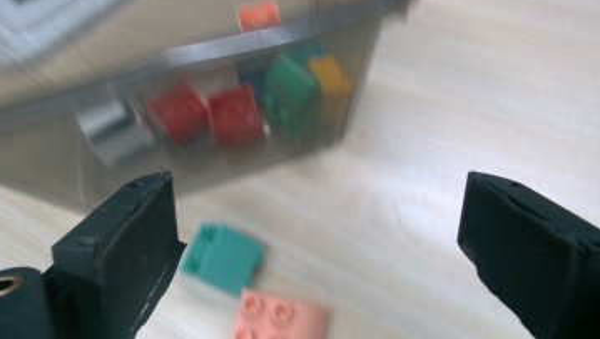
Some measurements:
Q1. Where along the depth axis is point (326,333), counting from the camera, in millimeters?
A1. 199 mm

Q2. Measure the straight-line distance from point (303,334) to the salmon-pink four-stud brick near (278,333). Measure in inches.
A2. 0.5 in

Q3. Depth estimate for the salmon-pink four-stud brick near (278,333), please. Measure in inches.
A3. 7.2 in

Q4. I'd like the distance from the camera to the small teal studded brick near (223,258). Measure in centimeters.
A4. 19.5 cm

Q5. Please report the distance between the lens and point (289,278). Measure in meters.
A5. 0.214 m

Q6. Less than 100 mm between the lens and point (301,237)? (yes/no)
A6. no

